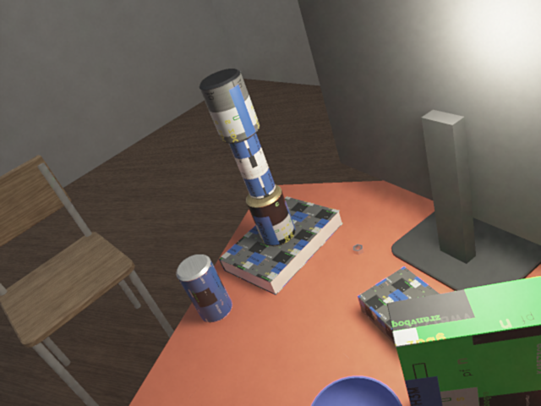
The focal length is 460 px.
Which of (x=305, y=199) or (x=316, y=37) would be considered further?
(x=305, y=199)

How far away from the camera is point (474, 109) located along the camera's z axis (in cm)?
62.8

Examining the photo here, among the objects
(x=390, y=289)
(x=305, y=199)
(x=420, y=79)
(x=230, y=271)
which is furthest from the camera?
(x=305, y=199)

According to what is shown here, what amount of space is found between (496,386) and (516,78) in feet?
1.172

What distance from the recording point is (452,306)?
49.9 centimetres

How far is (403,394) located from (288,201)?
0.511 metres

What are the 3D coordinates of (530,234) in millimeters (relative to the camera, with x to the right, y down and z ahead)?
(376, 46, 668)

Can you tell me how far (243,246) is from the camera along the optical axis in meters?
0.975

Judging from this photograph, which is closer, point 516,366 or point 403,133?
point 516,366

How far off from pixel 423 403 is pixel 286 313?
0.334m

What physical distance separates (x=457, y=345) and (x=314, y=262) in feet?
1.503

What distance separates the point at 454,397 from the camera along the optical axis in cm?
52.8

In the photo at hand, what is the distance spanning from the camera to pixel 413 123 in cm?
74.3

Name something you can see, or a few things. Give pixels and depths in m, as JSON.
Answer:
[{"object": "can", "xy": [272, 218], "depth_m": 0.896}, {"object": "book", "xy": [284, 257], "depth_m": 0.905}]

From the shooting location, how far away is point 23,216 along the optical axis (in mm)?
1774

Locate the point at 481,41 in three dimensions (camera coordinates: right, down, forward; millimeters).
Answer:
(257, -197, 563)

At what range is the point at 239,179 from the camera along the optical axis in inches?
113.87

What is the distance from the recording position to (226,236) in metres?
2.450
